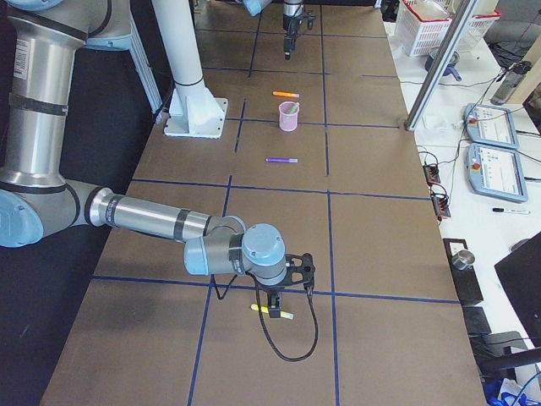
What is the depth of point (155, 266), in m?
1.061
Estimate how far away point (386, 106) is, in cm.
154.8
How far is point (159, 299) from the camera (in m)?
0.996
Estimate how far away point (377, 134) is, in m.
1.431
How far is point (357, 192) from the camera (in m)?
1.241
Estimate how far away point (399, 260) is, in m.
1.077
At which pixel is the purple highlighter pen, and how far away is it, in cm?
(284, 160), 132.9 cm
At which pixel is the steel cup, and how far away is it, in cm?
(462, 259), 108.6 cm
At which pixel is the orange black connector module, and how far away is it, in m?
(431, 172), 1.387 m
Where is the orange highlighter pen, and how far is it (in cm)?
(279, 93), 158.7 cm
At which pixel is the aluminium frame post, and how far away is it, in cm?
(437, 75), 120.1 cm
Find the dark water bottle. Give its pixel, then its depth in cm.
(517, 69), 157.4 cm
